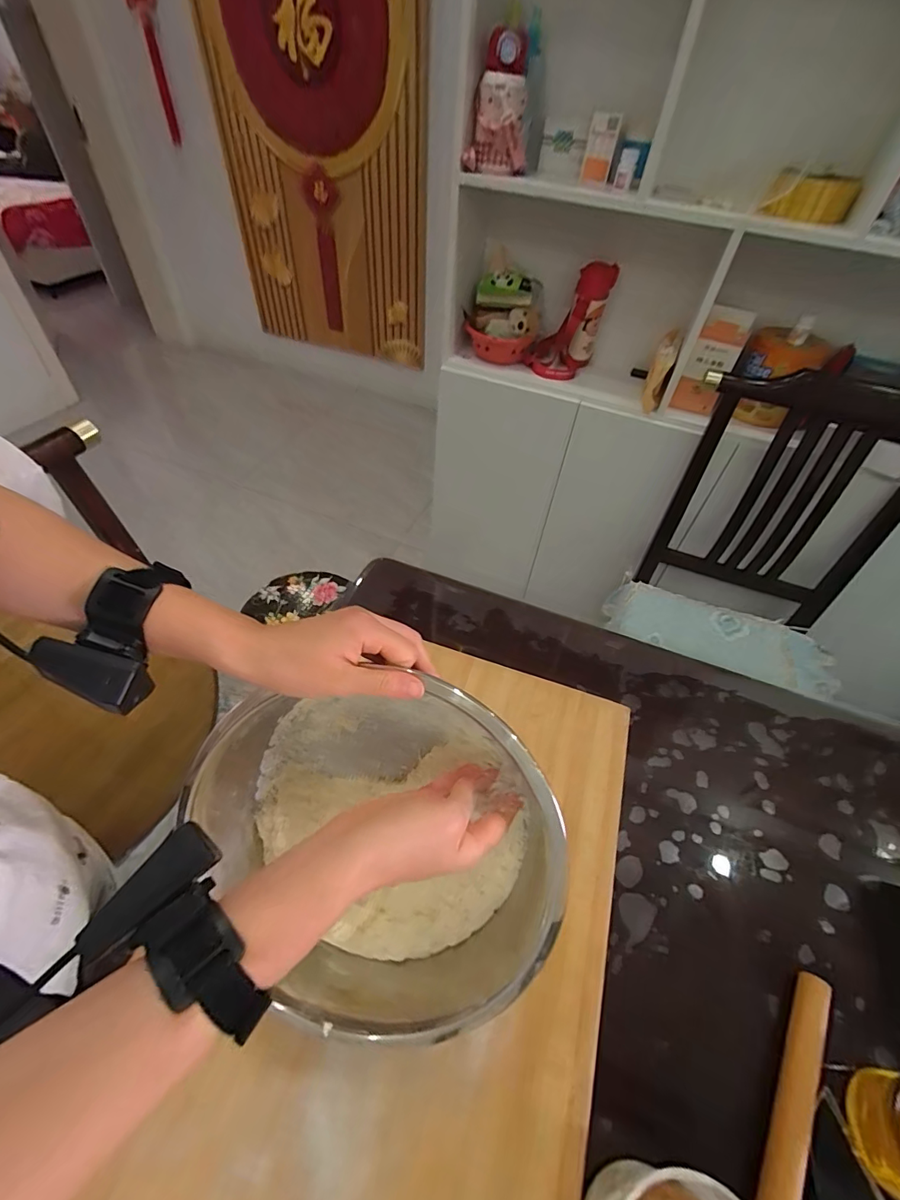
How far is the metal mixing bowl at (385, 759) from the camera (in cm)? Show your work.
Edge pixels: (176, 818), (562, 818)
Actual span ≈ 34.5 cm
Apparent span = 562 - 176 = 386 px
Focal length ≈ 470 px
Depth = focal length · actual span / apparent span = 470 · 34.5 / 386 = 42.0 cm
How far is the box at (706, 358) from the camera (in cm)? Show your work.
Edge pixels: (736, 308), (688, 414)
Actual span ≈ 26.1 cm
Apparent span = √((736 - 688)² + (414 - 308)²) = 116 px
Depth = focal length · actual span / apparent span = 470 · 26.1 / 116 = 105.8 cm
